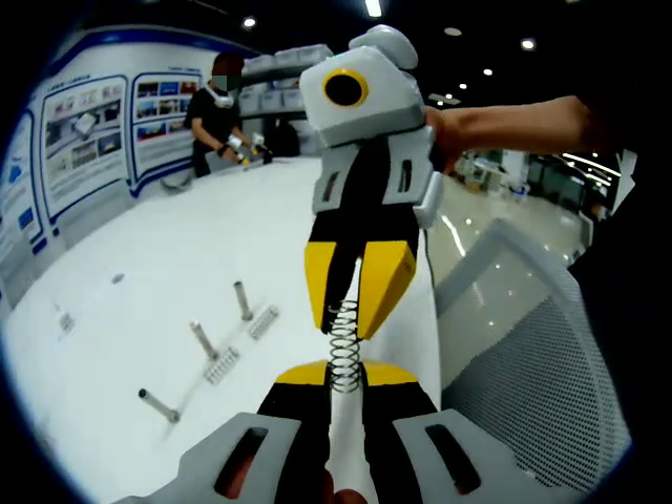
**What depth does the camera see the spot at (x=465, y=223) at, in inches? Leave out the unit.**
106.9

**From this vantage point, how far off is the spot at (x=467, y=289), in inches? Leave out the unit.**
11.8

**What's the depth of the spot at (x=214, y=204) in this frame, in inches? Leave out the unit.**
25.8

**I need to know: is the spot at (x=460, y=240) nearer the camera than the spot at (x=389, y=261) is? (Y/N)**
N

